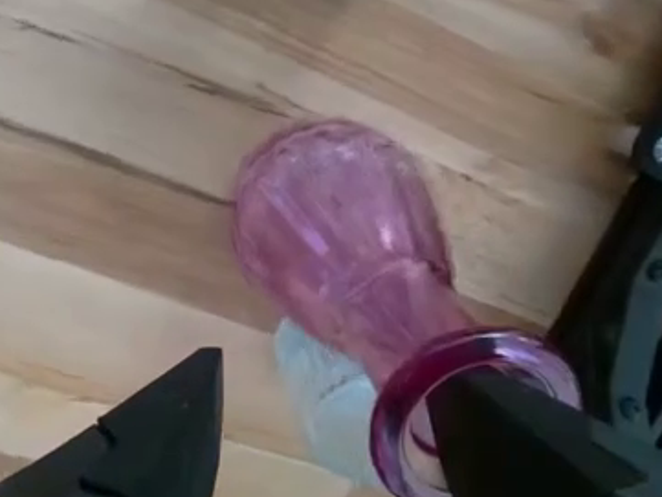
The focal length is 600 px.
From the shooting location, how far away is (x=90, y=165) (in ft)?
0.677

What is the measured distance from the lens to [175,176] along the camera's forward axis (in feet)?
0.702

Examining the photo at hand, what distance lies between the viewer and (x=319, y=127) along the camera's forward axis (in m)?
0.220

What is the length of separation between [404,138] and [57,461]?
0.619ft

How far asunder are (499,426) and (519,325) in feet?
0.631

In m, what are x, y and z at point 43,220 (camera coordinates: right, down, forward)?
(-0.105, -0.010, 0.208)

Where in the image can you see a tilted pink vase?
(369, 287)

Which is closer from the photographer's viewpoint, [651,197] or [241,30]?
[241,30]

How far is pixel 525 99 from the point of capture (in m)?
0.235

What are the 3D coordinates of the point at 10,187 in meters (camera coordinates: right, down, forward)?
(-0.114, -0.022, 0.202)

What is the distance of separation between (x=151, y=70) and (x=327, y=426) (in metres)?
0.133

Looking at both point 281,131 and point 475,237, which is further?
point 475,237

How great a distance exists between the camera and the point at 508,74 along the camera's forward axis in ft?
0.756

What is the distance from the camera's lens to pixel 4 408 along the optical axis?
0.226m

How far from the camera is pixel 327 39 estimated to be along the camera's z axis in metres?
0.212

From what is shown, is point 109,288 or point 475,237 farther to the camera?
point 475,237

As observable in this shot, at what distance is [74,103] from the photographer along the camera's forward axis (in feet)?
0.653

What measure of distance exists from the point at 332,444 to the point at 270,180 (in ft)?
0.303
